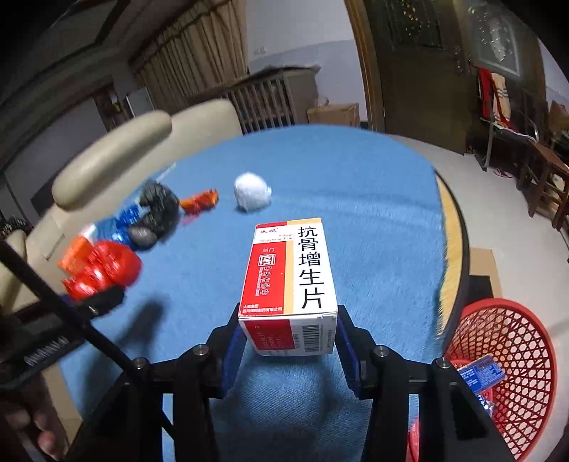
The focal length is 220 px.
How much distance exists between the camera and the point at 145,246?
323mm

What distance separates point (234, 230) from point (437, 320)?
0.27 meters

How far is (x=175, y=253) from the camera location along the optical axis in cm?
30.0

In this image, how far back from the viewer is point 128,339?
207mm

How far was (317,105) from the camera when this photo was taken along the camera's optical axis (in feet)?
6.71

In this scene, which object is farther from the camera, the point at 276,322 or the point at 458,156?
the point at 458,156

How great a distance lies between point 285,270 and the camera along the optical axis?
11.6cm

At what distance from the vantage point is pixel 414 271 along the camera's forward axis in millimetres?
186

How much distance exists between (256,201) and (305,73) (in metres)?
2.34

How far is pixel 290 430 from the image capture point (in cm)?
12.0

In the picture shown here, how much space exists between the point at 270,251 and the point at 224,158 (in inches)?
21.19

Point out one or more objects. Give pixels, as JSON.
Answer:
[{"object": "red mesh basket", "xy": [504, 359]}, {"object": "blue packet", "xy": [479, 371]}]

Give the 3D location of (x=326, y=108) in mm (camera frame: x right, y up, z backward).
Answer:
(419, 1507, -1920)

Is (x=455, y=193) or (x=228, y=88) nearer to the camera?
(x=455, y=193)

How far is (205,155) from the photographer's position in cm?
65.5

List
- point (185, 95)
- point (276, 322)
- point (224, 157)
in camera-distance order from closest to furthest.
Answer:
point (276, 322)
point (224, 157)
point (185, 95)

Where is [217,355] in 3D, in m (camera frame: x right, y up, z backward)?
(-0.027, -0.040, -0.075)

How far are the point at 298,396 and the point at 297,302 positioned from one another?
0.09 metres
